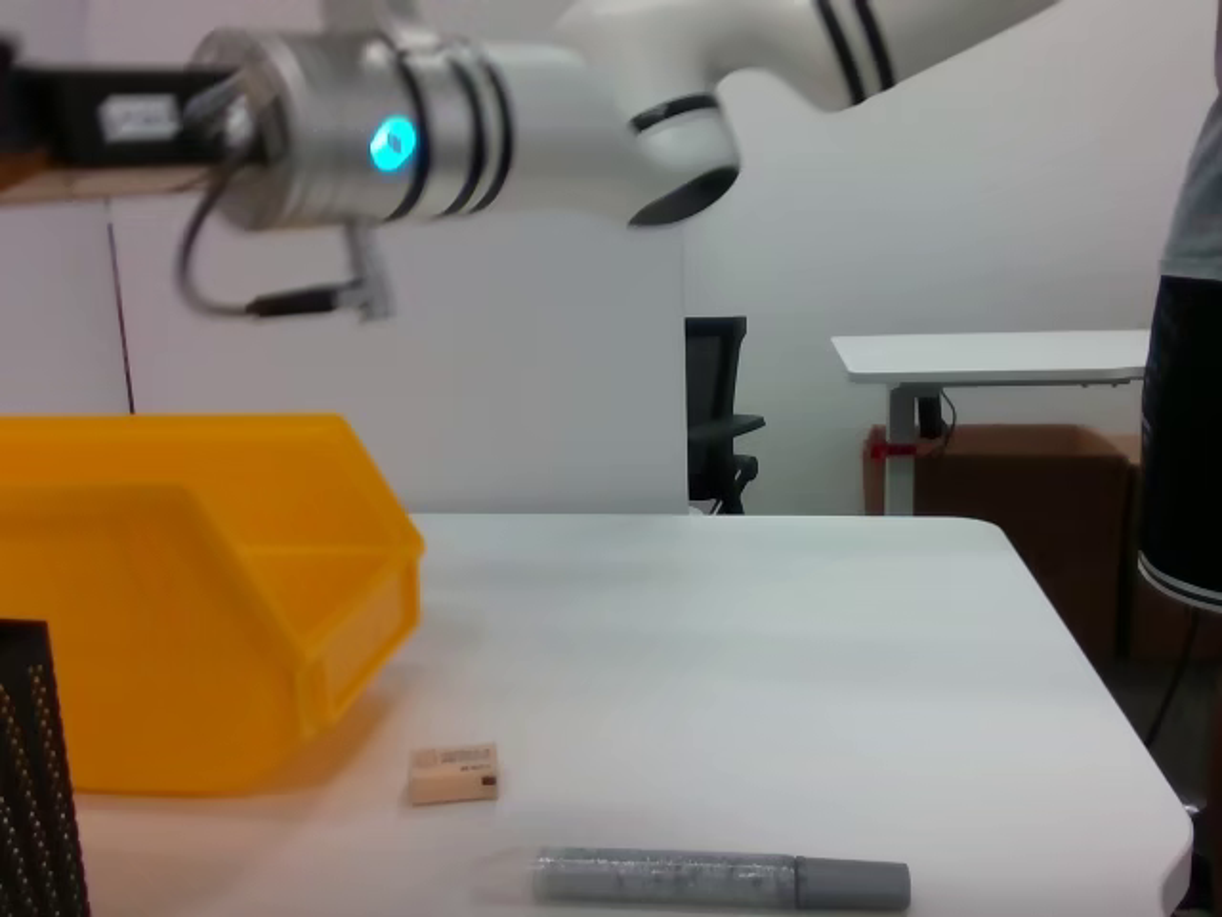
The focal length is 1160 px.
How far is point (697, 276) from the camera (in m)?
2.744
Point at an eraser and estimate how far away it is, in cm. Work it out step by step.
Pixel: (455, 774)
Edge pixels: (407, 779), (496, 770)
Size in the image = √((496 - 407)² + (779 - 770)²) = 89 px
True size ≈ 3.1 cm
Distance = focal length · true size / size in the image = 1160 · 3.1 / 89 = 40.4 cm
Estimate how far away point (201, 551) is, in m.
0.390
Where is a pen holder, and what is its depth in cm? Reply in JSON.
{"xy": [35, 767], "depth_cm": 28.1}
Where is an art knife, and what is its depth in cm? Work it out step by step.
Pixel: (716, 881)
Edge pixels: (535, 874), (909, 887)
Size in the image = √((909 - 535)² + (887 - 874)²) = 374 px
True size ≈ 11.0 cm
Distance = focal length · true size / size in the image = 1160 · 11.0 / 374 = 34.1 cm
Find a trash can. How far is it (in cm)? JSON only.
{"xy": [193, 595], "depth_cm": 39.6}
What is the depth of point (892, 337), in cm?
248.5
